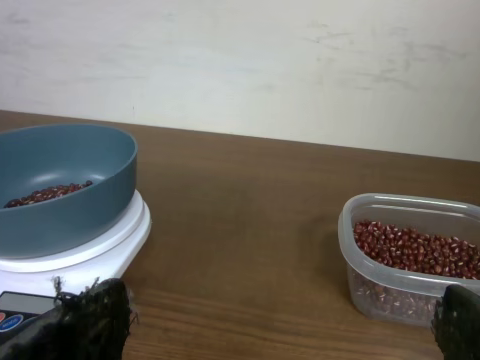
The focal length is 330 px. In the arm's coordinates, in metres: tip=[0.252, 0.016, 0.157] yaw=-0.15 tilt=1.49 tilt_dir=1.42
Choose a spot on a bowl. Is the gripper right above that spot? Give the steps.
Bowl: pixel (28, 159)
Where the gripper would land: below the image
Error right in the image: about -0.274 m
Error up in the image: about 0.243 m
Image right, in the arm's axes = (cos(yaw), sin(yaw)) = (cos(-0.15), sin(-0.15)) = (0.989, -0.149)
Image up, in the arm's axes = (-sin(yaw), cos(yaw)) = (0.149, 0.989)
Move = error right * image right + error up * image up = -0.274 * (0.989, -0.149) + 0.243 * (0.149, 0.989) = (-0.235, 0.281) m
Target = tip + move = (0.252, 0.016) + (-0.235, 0.281) = (0.017, 0.297) m
Length of the move = sqrt((-0.235)^2 + 0.281^2) = 0.366 m
Lined up (within 0.02 m)? 0.366 >= 0.02, so no
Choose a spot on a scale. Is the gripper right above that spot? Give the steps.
Scale: pixel (11, 283)
Where the gripper would land: below the image
Error right in the image: about -0.221 m
Error up in the image: about 0.122 m
Image right, in the arm's axes = (cos(yaw), sin(yaw)) = (cos(-0.15), sin(-0.15)) = (0.989, -0.149)
Image up, in the arm's axes = (-sin(yaw), cos(yaw)) = (0.149, 0.989)
Move = error right * image right + error up * image up = -0.221 * (0.989, -0.149) + 0.122 * (0.149, 0.989) = (-0.200, 0.154) m
Target = tip + move = (0.252, 0.016) + (-0.200, 0.154) = (0.052, 0.170) m
Length of the move = sqrt((-0.200)^2 + 0.154^2) = 0.252 m
Lined up (within 0.02 m)? 0.252 >= 0.02, so no
